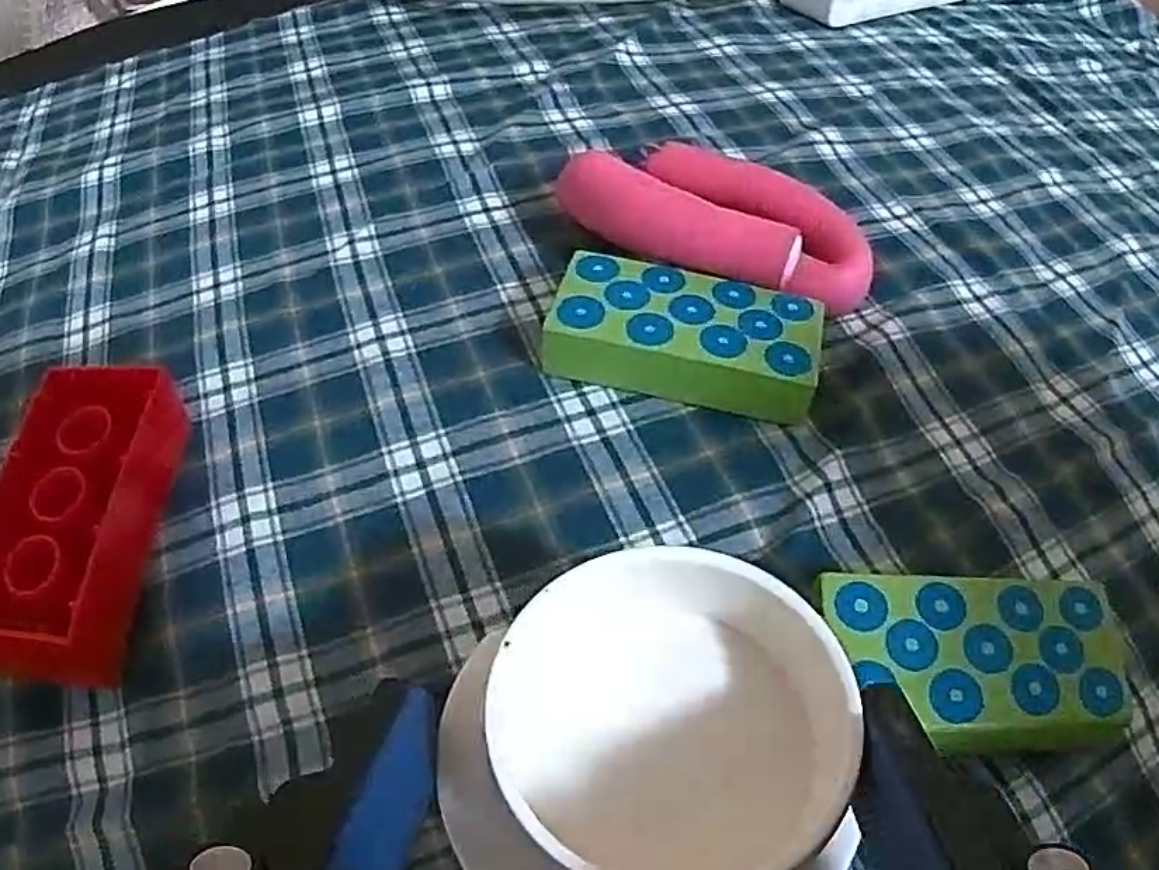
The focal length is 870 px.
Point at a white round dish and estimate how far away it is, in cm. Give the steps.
Pixel: (675, 720)
Opposite edges: (485, 725), (861, 725)
Size in the image = 861 - 485 = 376 px
Actual size ≈ 4.8 cm
Distance from the camera = focal length * actual size / size in the image = 870 * 4.8 / 376 = 11.1 cm
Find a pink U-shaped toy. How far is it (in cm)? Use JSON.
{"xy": [705, 212], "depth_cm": 19.5}
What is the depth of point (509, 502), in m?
0.172
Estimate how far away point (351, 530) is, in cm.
16.5
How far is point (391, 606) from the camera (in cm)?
15.5
